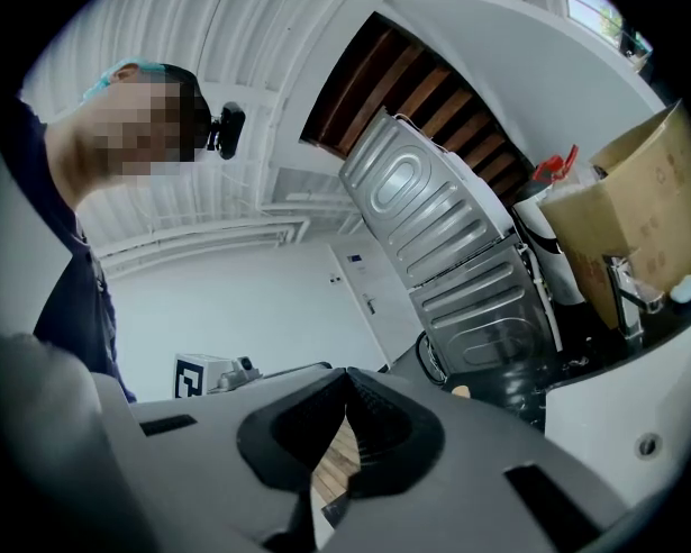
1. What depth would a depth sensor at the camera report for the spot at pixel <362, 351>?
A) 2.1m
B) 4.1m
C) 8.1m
A
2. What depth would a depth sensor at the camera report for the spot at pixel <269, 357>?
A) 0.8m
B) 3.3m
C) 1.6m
C
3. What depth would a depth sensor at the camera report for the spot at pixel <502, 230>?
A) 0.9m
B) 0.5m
B
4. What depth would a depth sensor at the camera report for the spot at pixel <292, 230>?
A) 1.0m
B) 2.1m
B
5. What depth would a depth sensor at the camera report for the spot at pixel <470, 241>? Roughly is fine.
0.5m
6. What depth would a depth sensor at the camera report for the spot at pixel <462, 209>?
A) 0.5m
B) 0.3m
A
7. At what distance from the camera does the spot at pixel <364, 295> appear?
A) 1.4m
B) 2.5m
B
